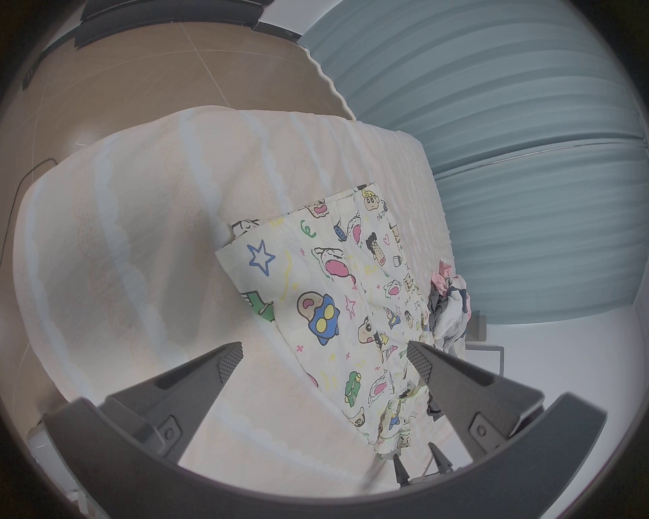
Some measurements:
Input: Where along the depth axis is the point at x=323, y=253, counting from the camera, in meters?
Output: Depth: 0.188m.
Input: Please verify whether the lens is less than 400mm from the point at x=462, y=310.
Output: No
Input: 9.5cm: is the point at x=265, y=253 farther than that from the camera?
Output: Yes
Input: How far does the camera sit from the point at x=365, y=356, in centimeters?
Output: Close to 21.7cm.
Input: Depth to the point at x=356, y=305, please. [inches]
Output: About 8.2in from the camera.
